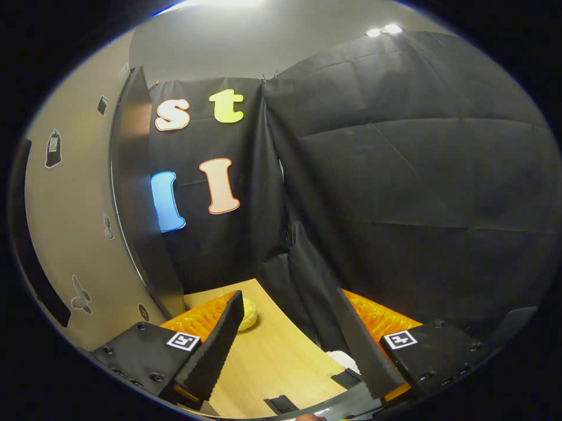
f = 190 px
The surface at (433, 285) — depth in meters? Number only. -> 0.403
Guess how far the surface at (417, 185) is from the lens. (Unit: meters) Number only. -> 0.439
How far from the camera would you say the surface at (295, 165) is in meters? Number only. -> 0.850
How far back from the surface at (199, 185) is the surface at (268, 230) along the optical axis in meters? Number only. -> 0.139
